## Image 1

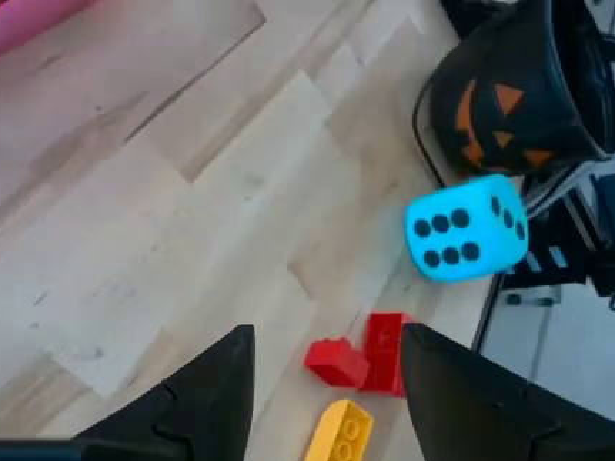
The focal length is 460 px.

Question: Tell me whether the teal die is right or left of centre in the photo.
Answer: right

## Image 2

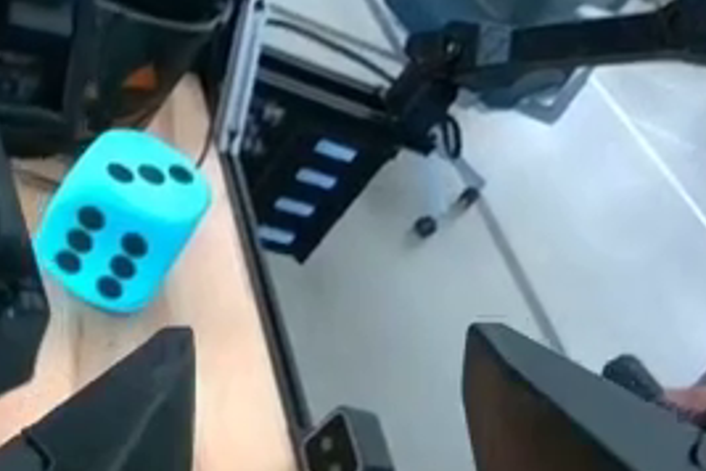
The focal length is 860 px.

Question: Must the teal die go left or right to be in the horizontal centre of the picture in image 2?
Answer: right

